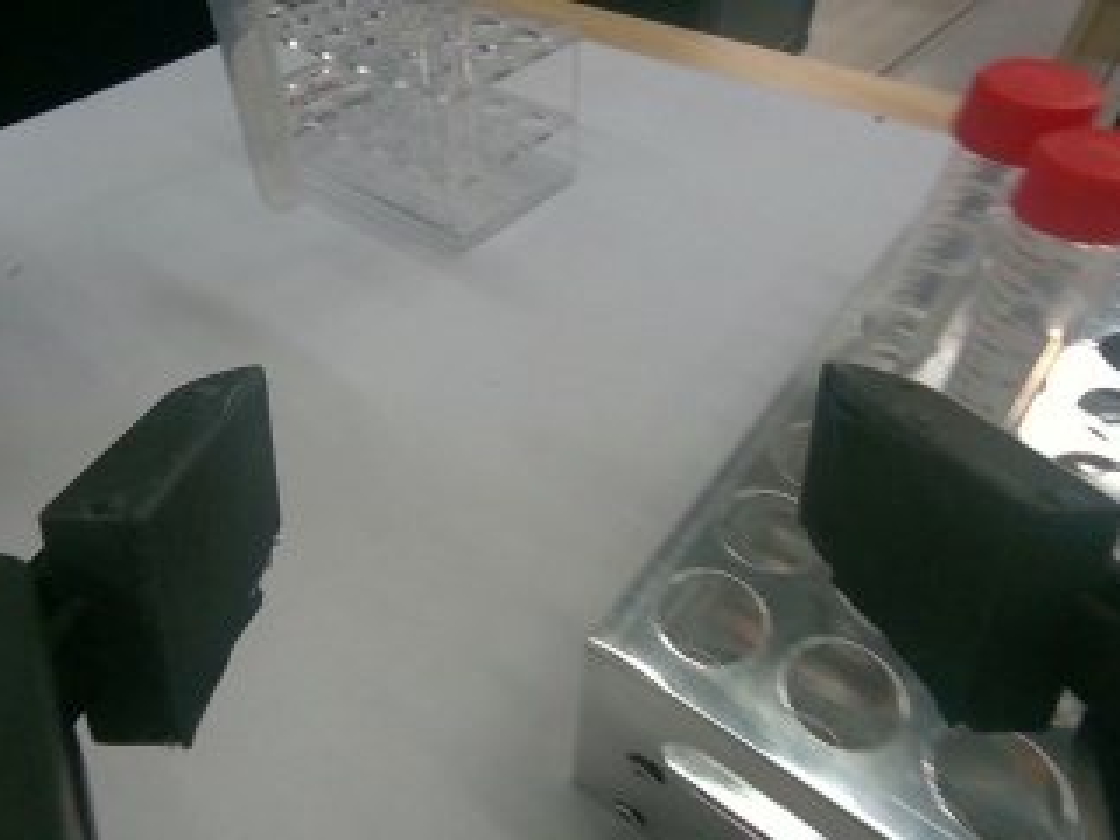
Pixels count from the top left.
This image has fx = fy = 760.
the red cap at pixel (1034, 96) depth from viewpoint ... 13.0 centimetres.
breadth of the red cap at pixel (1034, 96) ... 1.6 centimetres.
